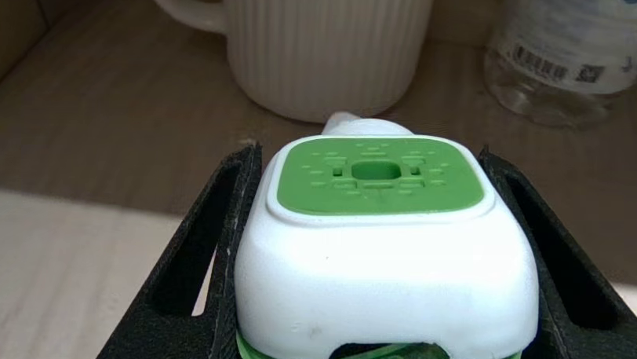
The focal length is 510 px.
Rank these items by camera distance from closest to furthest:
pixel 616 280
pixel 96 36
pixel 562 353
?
pixel 562 353
pixel 616 280
pixel 96 36

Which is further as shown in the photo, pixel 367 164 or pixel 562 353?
pixel 367 164

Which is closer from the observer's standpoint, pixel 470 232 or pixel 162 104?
pixel 470 232

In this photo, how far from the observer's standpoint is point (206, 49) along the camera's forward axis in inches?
10.21

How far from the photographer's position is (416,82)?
256 mm

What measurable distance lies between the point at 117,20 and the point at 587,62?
22.5cm

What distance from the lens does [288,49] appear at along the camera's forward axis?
21.0 centimetres

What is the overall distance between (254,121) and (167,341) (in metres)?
0.16

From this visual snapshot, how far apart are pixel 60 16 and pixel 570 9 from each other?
241 millimetres

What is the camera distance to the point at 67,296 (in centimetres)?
16.2

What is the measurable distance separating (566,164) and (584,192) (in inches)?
0.63

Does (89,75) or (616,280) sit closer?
(616,280)

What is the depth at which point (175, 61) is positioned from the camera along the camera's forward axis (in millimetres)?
250

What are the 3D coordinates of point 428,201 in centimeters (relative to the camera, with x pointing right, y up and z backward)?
(1.8, -0.4, -8.5)

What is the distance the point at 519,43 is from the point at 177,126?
153mm

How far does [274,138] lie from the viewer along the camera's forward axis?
0.22 meters

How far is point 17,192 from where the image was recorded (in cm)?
18.8

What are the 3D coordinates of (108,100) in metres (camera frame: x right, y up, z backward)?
(-0.092, 0.034, -0.227)

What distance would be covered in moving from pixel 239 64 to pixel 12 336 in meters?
0.14

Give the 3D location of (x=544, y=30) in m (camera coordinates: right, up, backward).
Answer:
(0.094, 0.061, -0.212)

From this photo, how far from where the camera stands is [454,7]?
26.5 centimetres

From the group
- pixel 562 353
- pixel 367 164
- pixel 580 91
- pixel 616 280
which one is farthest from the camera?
pixel 580 91

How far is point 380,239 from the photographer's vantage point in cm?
7.9
